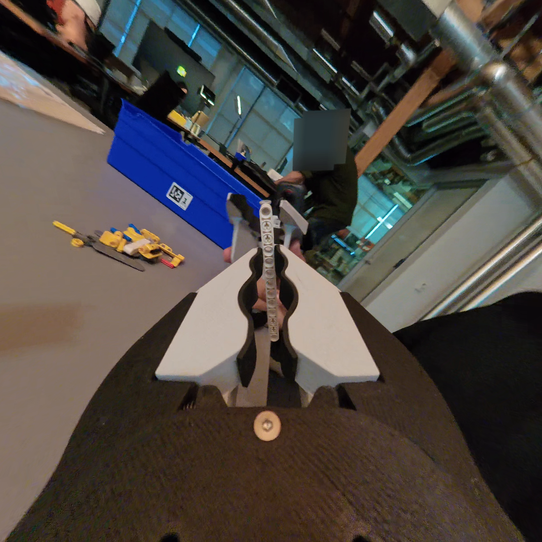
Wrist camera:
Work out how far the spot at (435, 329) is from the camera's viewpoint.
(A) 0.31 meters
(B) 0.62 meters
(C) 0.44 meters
A
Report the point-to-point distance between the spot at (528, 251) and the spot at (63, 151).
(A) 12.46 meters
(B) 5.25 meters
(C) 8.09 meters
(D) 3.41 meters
D
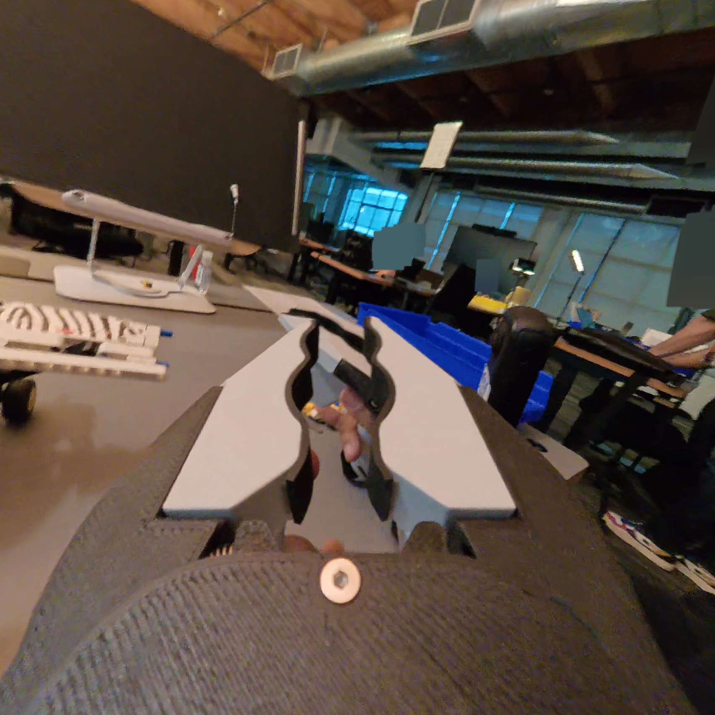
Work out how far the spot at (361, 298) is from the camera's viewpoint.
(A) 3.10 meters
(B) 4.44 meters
A
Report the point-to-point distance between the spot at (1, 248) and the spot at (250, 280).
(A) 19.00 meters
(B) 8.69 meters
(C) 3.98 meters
C
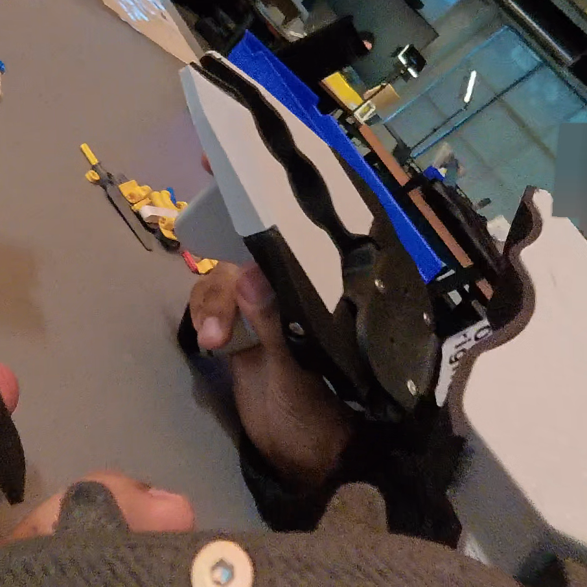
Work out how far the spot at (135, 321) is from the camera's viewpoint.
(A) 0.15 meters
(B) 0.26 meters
B
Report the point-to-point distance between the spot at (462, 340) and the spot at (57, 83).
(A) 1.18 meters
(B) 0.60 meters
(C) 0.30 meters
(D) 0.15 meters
C
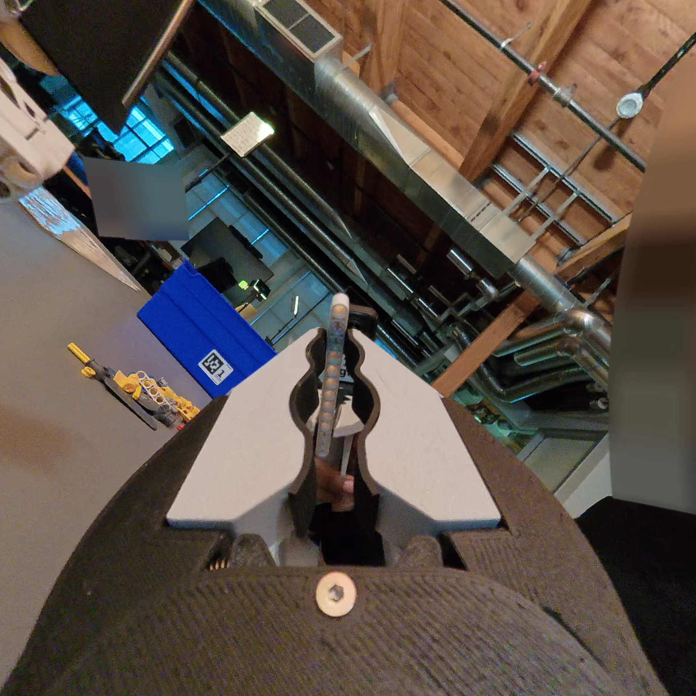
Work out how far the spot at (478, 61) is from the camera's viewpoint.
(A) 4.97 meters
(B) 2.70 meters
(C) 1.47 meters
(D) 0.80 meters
B
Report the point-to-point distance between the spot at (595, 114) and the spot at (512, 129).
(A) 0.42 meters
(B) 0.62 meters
B
